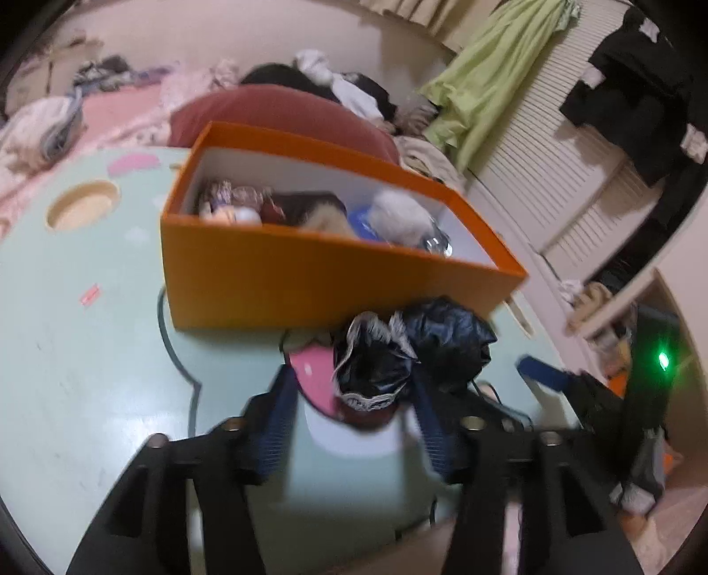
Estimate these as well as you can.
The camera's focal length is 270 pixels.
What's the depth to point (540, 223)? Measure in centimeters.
I'd say 71.3 centimeters.
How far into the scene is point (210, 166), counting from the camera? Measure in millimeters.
Depth: 178 millimeters.
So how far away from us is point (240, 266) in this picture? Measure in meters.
0.111 meters.
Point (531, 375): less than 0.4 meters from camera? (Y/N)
Y.
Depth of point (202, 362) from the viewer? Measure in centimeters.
Maybe 12.8 centimeters.
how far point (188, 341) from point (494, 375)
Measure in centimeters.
Looks like 23.7 centimeters.
